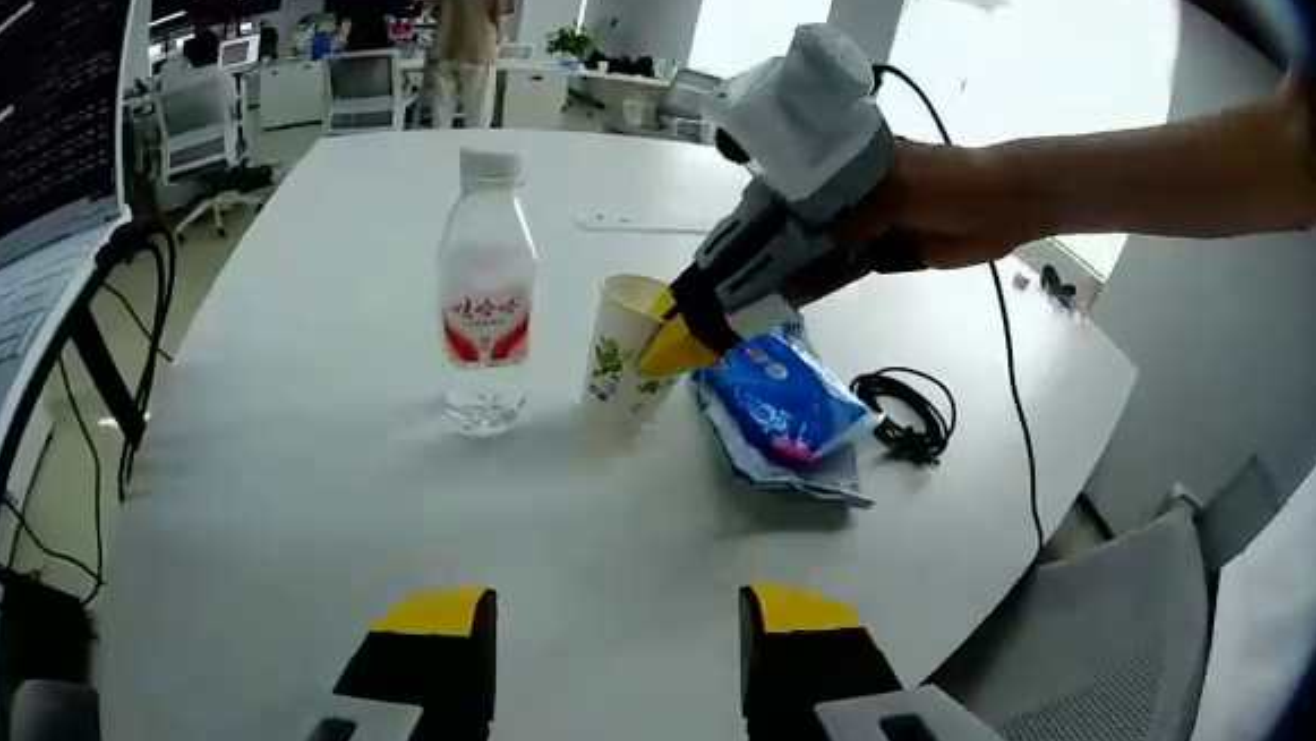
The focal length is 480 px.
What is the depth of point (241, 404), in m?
0.27
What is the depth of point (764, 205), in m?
0.23
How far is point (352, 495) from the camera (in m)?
0.24
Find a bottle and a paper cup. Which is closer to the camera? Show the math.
Bottle: at (485, 248), depth ≈ 22.0 cm
Paper cup: at (621, 397), depth ≈ 29.4 cm
Compare the depths: 22.0 < 29.4
Answer: bottle
